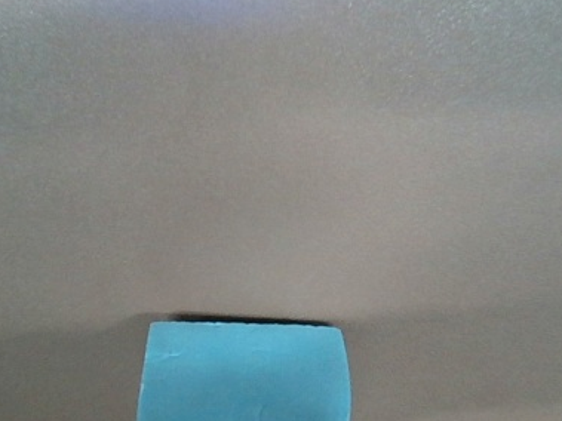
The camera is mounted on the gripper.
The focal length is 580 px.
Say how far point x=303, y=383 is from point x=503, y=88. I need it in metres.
about 0.095 m
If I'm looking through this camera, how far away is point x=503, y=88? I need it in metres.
about 0.158 m
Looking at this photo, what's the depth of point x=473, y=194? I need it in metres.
about 0.168 m
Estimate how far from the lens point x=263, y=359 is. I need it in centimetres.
about 14.7 cm
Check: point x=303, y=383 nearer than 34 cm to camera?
yes
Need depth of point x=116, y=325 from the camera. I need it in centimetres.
about 18.1 cm
